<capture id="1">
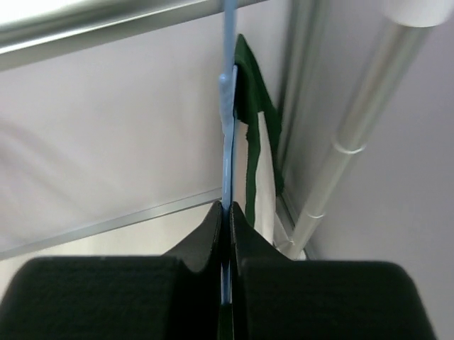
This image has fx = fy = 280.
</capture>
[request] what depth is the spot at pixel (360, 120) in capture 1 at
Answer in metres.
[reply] Approx. 0.26 m
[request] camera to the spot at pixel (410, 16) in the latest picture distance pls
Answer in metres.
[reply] Approx. 0.17 m
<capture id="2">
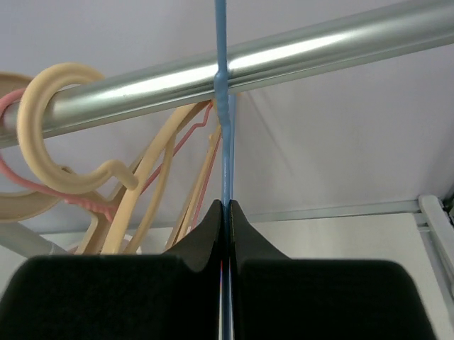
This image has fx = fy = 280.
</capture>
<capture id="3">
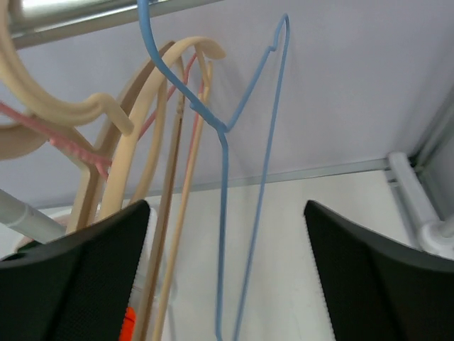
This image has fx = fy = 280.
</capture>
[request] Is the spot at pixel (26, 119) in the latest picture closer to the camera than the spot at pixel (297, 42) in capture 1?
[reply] Yes
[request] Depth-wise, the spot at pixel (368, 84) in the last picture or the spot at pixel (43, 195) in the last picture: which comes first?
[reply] The spot at pixel (368, 84) in the last picture
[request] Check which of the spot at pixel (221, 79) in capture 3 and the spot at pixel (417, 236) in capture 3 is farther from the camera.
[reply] The spot at pixel (417, 236) in capture 3
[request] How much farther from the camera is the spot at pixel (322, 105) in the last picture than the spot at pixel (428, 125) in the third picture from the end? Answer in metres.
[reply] 0.25 m
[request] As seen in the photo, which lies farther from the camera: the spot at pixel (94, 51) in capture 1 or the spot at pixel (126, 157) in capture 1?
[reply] The spot at pixel (126, 157) in capture 1
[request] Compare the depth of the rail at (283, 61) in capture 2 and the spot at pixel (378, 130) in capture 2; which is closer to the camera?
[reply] The rail at (283, 61) in capture 2
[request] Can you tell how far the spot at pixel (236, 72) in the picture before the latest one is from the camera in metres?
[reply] Approx. 0.11 m
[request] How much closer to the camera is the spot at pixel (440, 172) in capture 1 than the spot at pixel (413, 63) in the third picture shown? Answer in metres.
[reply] 0.19 m
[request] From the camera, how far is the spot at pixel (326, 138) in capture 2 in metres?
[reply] Approx. 0.45 m
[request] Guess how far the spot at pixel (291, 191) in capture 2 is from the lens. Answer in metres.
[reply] Approx. 0.56 m
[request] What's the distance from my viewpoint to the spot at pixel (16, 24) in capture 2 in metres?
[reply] Approx. 0.32 m
